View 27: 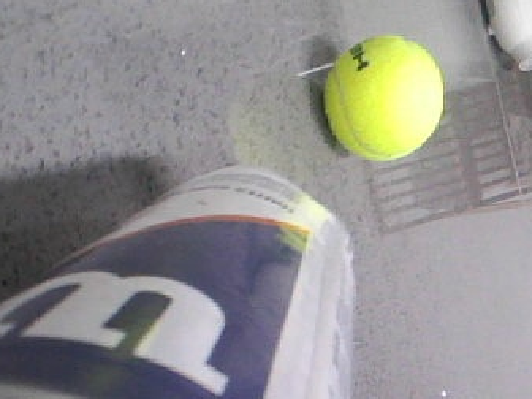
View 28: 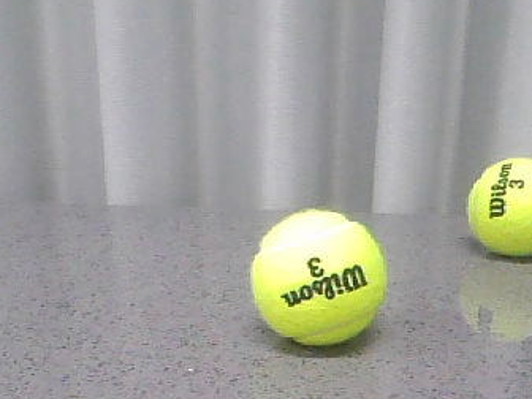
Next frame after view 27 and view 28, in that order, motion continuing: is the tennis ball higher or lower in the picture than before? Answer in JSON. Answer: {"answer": "lower"}
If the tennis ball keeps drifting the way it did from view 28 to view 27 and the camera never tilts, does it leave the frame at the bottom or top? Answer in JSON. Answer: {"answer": "top"}
